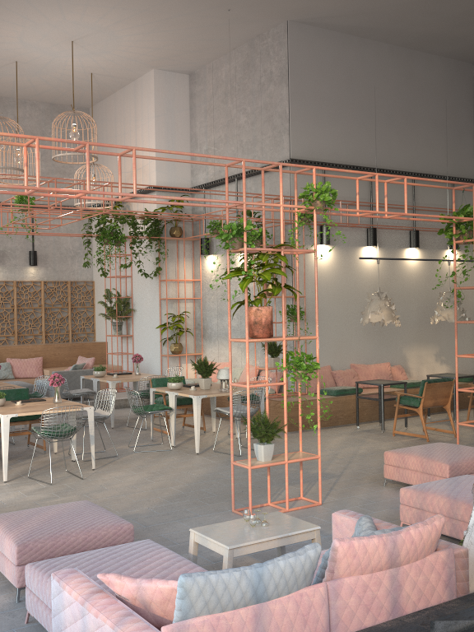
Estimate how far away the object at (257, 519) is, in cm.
549.2
